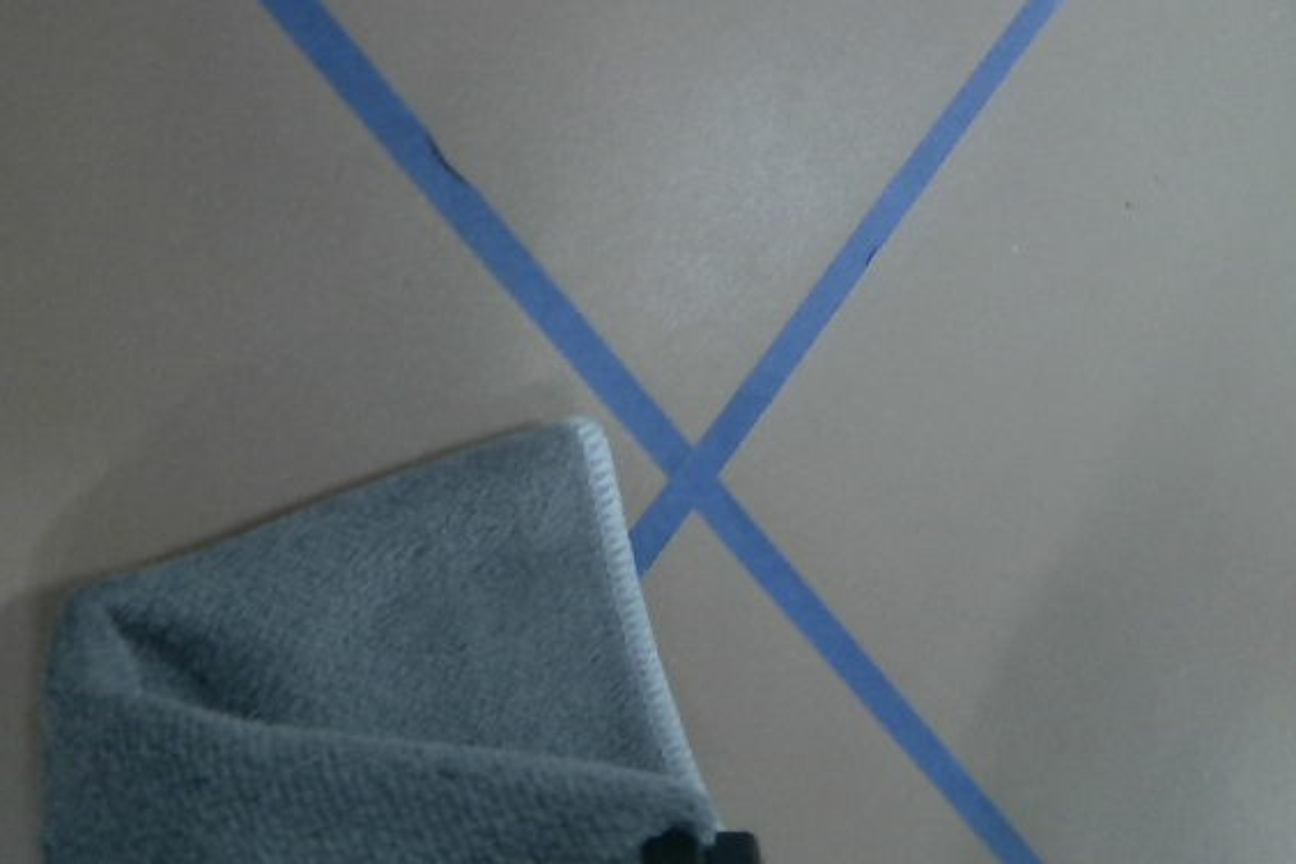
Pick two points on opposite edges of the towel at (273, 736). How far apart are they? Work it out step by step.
Real size: about 12.1 cm
Opposite edges: (45, 803), (647, 627)
Apparent size = sqrt((647 - 45)^2 + (803 - 627)^2) = 627 px
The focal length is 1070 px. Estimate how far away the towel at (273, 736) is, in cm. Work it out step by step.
Distance from the camera = focal length * real size / apparent size = 1070 * 12.1 / 627 = 20.6 cm
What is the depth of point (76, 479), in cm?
19.0
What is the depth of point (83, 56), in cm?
19.5
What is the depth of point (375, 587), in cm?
20.9
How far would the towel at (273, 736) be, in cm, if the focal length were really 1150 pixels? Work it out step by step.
Distance from the camera = focal length * real size / apparent size = 1150 * 12.1 / 627 = 22.2 cm
